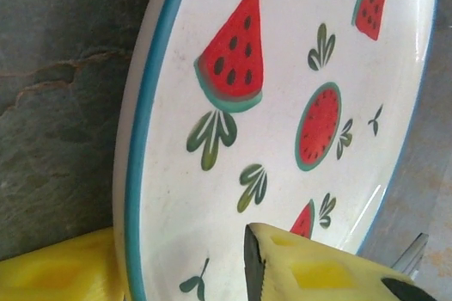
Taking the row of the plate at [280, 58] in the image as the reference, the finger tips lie below it.
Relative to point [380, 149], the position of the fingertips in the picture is lower.
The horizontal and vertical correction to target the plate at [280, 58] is 3 cm right and 4 cm up.
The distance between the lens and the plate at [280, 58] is 11 cm.
